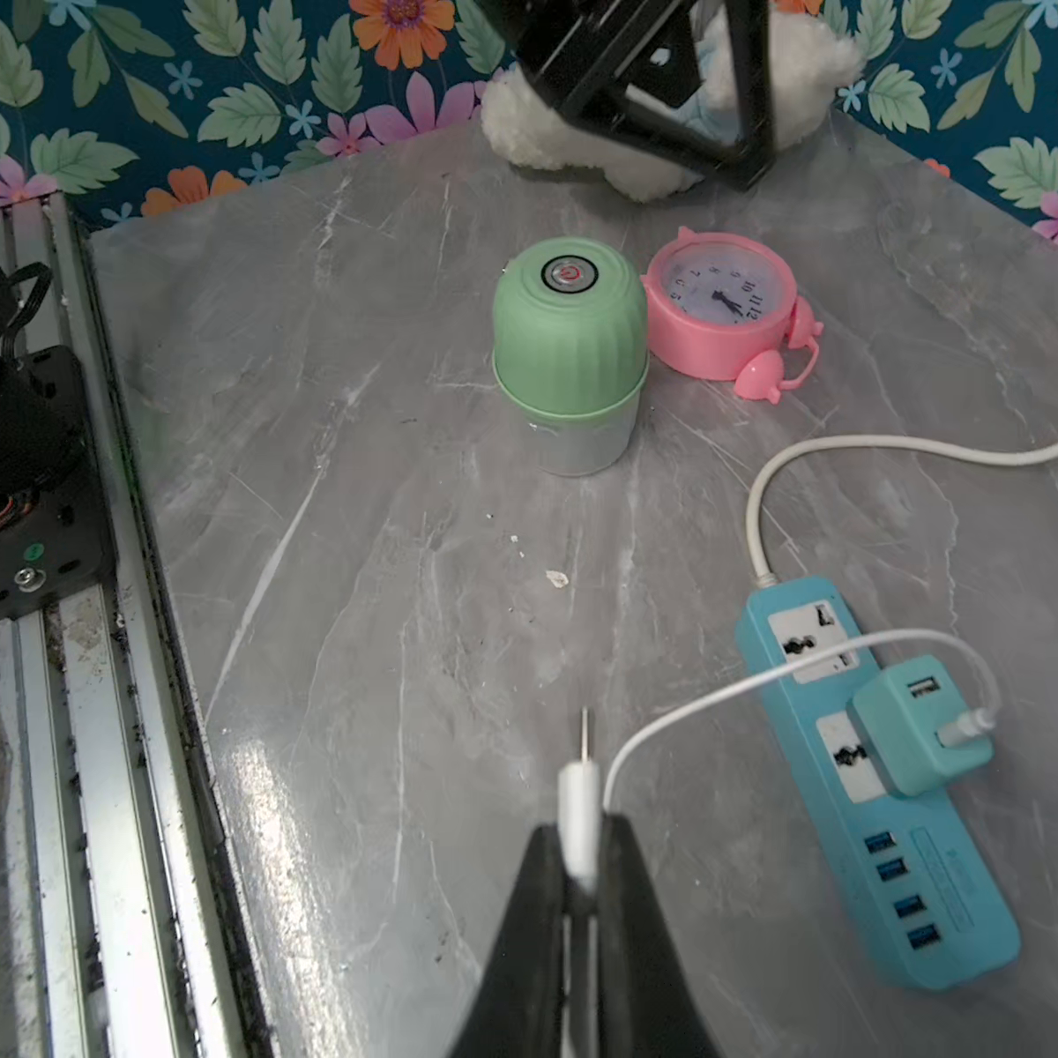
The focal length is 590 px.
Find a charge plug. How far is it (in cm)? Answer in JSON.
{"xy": [578, 805], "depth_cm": 8.8}
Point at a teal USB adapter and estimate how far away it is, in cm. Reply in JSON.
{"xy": [912, 730], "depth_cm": 22.5}
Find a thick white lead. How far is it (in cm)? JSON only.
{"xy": [927, 447], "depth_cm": 38.8}
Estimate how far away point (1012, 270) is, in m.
0.492
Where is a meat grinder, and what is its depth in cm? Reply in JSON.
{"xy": [569, 340], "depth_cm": 29.4}
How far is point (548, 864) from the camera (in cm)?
8.1
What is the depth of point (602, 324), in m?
0.295
